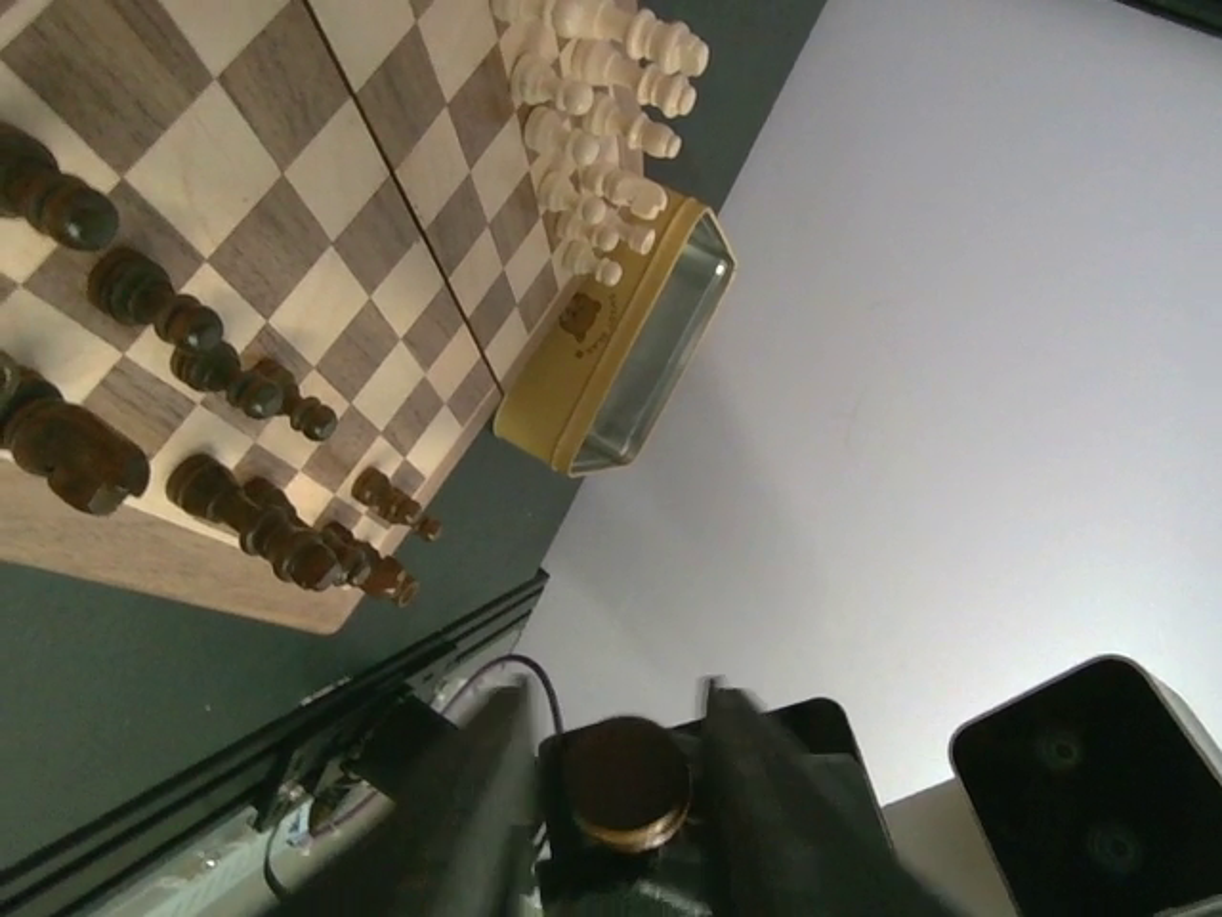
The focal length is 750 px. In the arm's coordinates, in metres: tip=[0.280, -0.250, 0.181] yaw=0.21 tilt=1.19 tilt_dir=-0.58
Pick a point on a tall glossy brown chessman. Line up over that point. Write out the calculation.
Tall glossy brown chessman: pixel (58, 440)
Going straight down, the gripper lands at: (619, 723)
Gap right in the picture ~ -0.007 m
Gap up in the picture ~ -0.030 m (measured parallel to the ground, though from here the point appears above the landing spot)
Picture right, in the arm's axes = (cos(yaw), sin(yaw)) = (cos(0.21), sin(0.21)) = (0.978, 0.208)
Picture up, in the arm's axes = (-sin(yaw), cos(yaw)) = (-0.208, 0.978)
Move = gap right * picture right + gap up * picture up = -0.007 * (0.978, 0.208) + (-0.030) * (-0.208, 0.978) = (-0.001, -0.031) m
Goal = tip + move = (0.280, -0.250) + (-0.001, -0.031) = (0.279, -0.281) m
Length of the move = sqrt((-0.001)**2 + (-0.031)**2) = 0.031 m
Lined up before the move (within 0.02 m)? 0.031 >= 0.02, so no
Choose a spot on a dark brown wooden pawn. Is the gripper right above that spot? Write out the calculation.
Dark brown wooden pawn: pixel (128, 285)
Going straight down, the gripper lands at: (619, 723)
Gap right in the picture ~ 0.026 m (measured parallel to the ground, though from here the point appears left of the landing spot)
Gap up in the picture ~ -0.031 m (measured parallel to the ground, though from here the point appears above the landing spot)
Picture right, in the arm's axes = (cos(yaw), sin(yaw)) = (cos(0.21), sin(0.21)) = (0.978, 0.208)
Picture up, in the arm's axes = (-sin(yaw), cos(yaw)) = (-0.208, 0.978)
Move = gap right * picture right + gap up * picture up = 0.026 * (0.978, 0.208) + (-0.031) * (-0.208, 0.978) = (0.032, -0.025) m
Goal = tip + move = (0.280, -0.250) + (0.032, -0.025) = (0.312, -0.275) m
Length of the move = sqrt(0.032**2 + (-0.025)**2) = 0.041 m
Lined up (within 0.02 m)? 0.041 >= 0.02, so no
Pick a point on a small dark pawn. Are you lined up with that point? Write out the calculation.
Small dark pawn: pixel (312, 419)
Going straight down, the gripper lands at: (619, 723)
Gap right in the picture ~ 0.033 m (measured parallel to the ground, though from here the point appears left of the landing spot)
Gap up in the picture ~ -0.090 m (measured parallel to the ground, though from here the point appears above the landing spot)
Picture right, in the arm's axes = (cos(yaw), sin(yaw)) = (cos(0.21), sin(0.21)) = (0.978, 0.208)
Picture up, in the arm's axes = (-sin(yaw), cos(yaw)) = (-0.208, 0.978)
Move = gap right * picture right + gap up * picture up = 0.033 * (0.978, 0.208) + (-0.090) * (-0.208, 0.978) = (0.051, -0.081) m
Goal = tip + move = (0.280, -0.250) + (0.051, -0.081) = (0.331, -0.331) m
Length of the move = sqrt(0.051**2 + (-0.081)**2) = 0.096 m
Lined up (within 0.02 m)? 0.096 >= 0.02, so no
